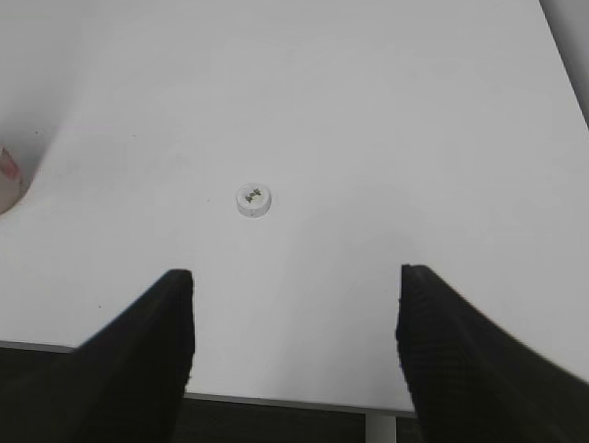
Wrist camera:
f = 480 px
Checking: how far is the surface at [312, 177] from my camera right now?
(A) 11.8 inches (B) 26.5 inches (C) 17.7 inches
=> (C)
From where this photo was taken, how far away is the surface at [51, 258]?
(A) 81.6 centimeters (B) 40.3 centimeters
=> (B)
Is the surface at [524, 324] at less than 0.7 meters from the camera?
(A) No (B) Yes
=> (B)
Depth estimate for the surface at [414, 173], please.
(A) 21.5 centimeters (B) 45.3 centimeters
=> (B)
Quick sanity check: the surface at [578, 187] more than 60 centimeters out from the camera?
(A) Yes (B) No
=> (B)
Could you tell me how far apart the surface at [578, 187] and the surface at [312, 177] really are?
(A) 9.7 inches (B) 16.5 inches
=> (A)
